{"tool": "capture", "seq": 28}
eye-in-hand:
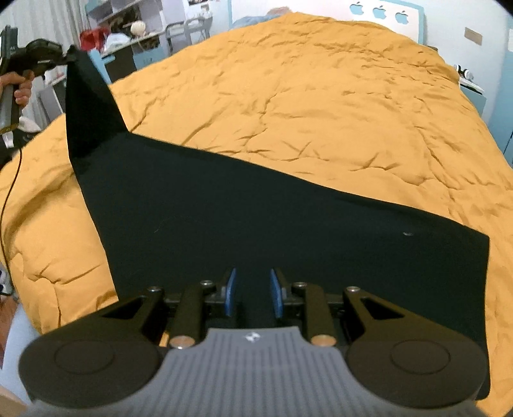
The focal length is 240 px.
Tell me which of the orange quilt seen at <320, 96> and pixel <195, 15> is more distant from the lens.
Pixel <195, 15>
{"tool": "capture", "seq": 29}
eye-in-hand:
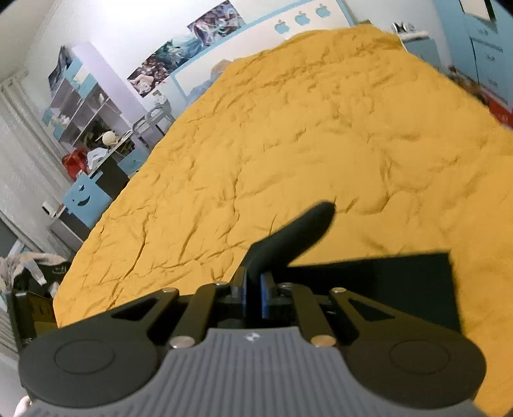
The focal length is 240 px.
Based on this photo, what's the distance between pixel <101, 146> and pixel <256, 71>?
1951 mm
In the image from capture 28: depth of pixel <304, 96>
525 mm
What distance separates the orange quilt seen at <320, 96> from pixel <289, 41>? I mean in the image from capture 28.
808 mm
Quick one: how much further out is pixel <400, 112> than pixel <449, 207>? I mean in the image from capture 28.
188 mm
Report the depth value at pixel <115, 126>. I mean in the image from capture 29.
2128 mm
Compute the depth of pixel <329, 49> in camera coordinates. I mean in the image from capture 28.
937 mm
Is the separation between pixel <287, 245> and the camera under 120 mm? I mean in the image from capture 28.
Nope
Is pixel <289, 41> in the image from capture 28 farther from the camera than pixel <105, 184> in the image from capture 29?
Nope
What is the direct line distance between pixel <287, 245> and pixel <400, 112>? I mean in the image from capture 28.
473 mm
